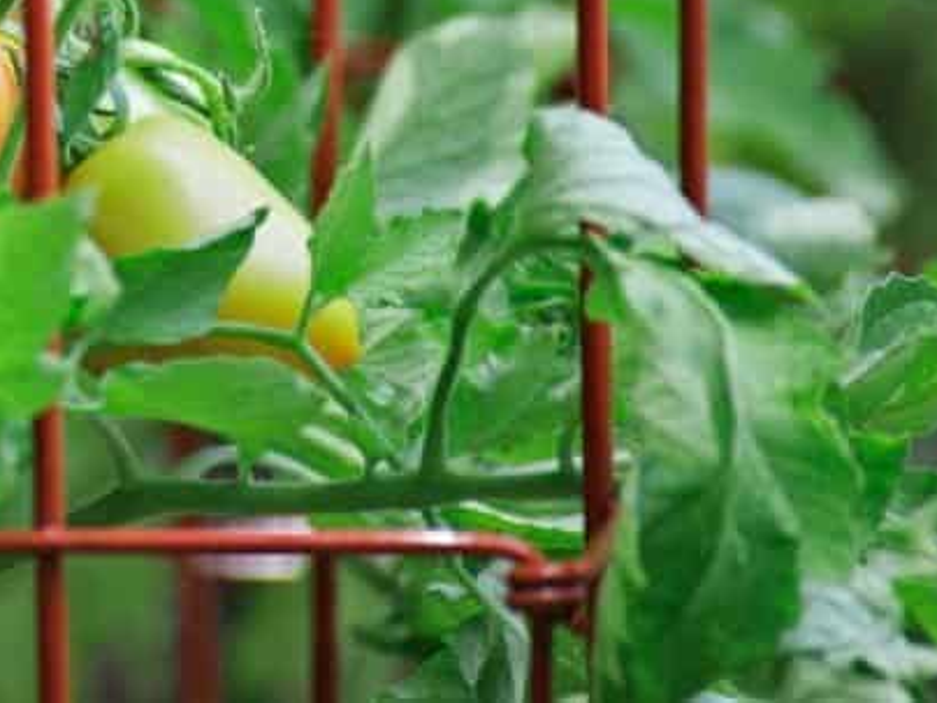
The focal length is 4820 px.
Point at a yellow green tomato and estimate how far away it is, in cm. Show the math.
Position in the image: (202, 207)
Endpoints: (105, 142), (358, 346)
Size in the image = √((358 − 105)² + (346 − 142)²) = 325 px
Actual size ≈ 6.5 cm
Depth = focal length × actual size / size in the image = 4820 × 6.5 / 325 = 96.4 cm
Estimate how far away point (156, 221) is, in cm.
95.1
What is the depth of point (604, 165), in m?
0.91
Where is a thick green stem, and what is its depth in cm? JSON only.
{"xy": [128, 511], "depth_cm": 95.3}
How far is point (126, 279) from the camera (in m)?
0.90
